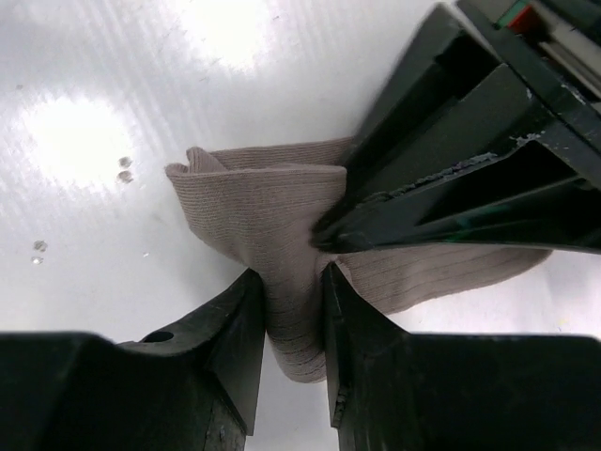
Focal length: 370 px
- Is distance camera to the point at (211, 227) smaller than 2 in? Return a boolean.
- false
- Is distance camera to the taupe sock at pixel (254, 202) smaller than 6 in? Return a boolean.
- true
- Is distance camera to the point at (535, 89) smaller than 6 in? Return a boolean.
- true
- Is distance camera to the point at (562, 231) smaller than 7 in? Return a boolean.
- true
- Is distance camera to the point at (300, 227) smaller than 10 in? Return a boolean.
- true
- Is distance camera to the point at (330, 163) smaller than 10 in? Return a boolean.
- true
